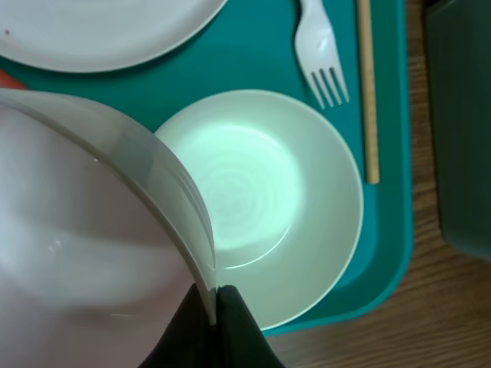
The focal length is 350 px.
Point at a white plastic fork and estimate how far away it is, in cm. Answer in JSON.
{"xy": [315, 38], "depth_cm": 20.3}
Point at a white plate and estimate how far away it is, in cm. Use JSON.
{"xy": [72, 29], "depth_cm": 18.5}
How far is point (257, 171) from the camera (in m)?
0.21
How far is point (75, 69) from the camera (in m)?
0.17
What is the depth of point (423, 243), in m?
0.24
